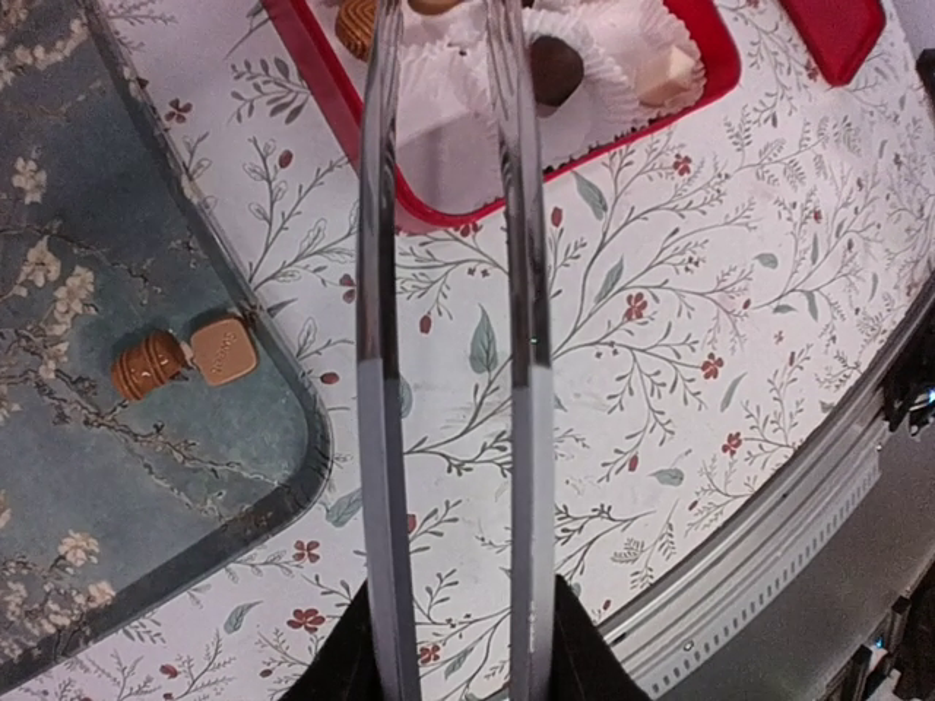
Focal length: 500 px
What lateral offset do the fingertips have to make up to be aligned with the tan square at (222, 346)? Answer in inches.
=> left: 3.9
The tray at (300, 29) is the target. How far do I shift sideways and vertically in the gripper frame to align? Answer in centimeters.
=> left: 5.9 and up: 12.5
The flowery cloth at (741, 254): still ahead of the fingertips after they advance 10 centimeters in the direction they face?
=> yes
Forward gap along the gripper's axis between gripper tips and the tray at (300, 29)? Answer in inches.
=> 4.7
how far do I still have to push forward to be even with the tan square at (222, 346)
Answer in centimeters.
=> 10.5
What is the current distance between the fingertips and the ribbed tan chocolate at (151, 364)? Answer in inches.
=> 6.0
